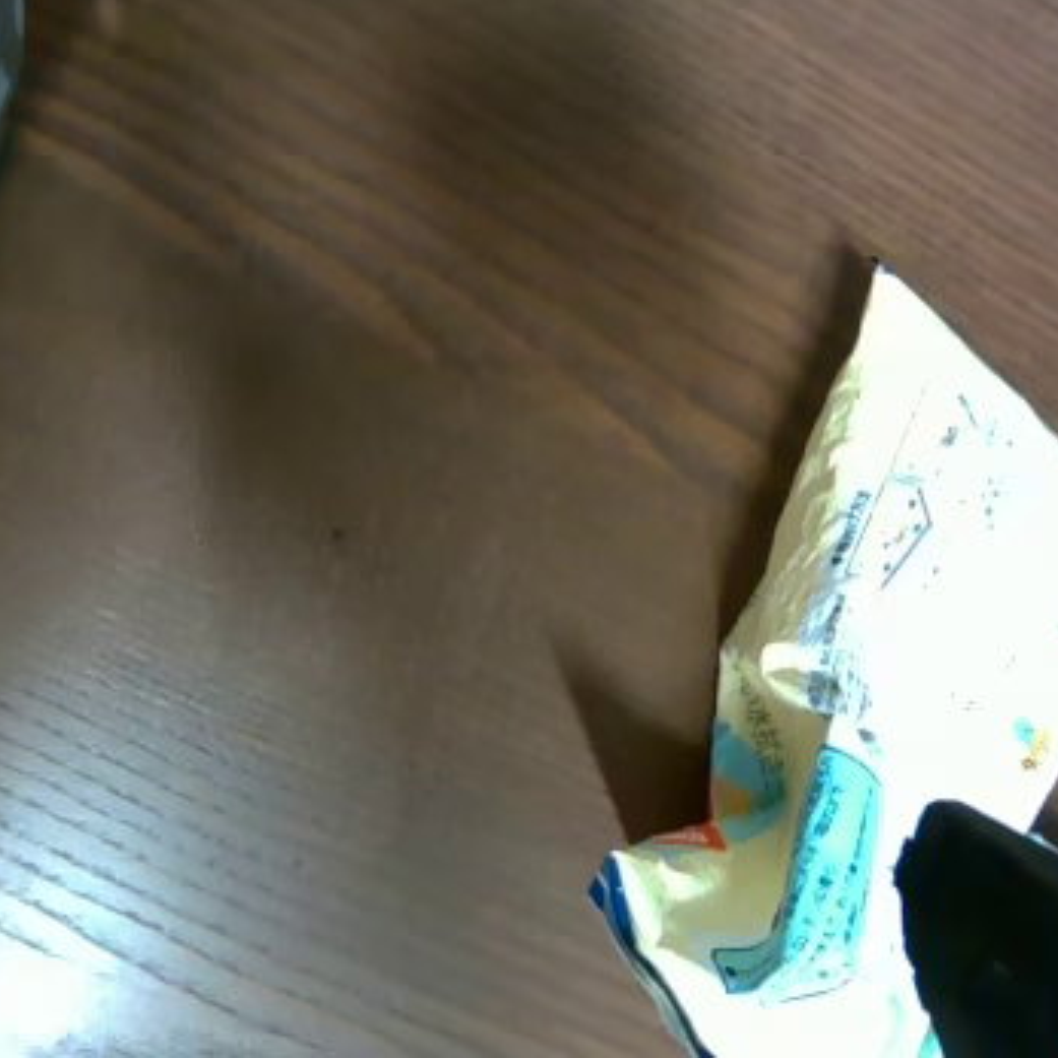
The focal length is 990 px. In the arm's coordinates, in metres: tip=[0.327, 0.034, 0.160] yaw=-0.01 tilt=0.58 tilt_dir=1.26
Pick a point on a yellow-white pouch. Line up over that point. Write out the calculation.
Yellow-white pouch: at (968, 583)
Spot straight below the gripper: (285, 694)
Offset right in the picture ≈ 0.167 m
Offset up in the picture ≈ 0.032 m
Picture right, in the arm's axes = (cos(yaw), sin(yaw)) = (cos(-0.01), sin(-0.01)) = (1.000, -0.010)
Picture up, in the arm's axes = (-sin(yaw), cos(yaw)) = (0.010, 1.000)
Move = offset right * picture right + offset up * picture up = 0.167 * (1.000, -0.010) + 0.032 * (0.010, 1.000) = (0.167, 0.030) m
New position = tip + move = (0.327, 0.034) + (0.167, 0.030) = (0.494, 0.064) m
Distance to move = sqrt(0.167^2 + 0.030^2) = 0.170 m
Lined up before the move (within 0.02 m)? 0.170 >= 0.02, so no
